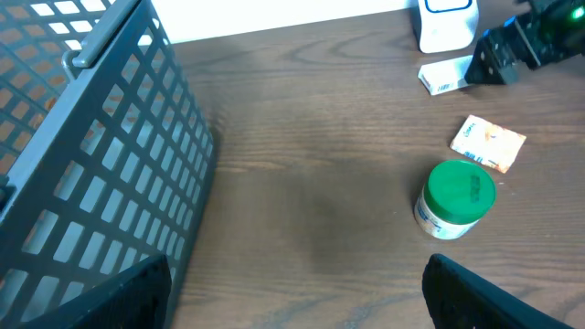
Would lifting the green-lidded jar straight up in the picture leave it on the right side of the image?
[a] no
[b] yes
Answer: b
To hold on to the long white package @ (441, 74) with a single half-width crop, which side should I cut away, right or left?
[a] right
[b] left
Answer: b
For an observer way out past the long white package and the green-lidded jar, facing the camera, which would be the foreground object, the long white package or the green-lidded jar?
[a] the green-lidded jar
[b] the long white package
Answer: b
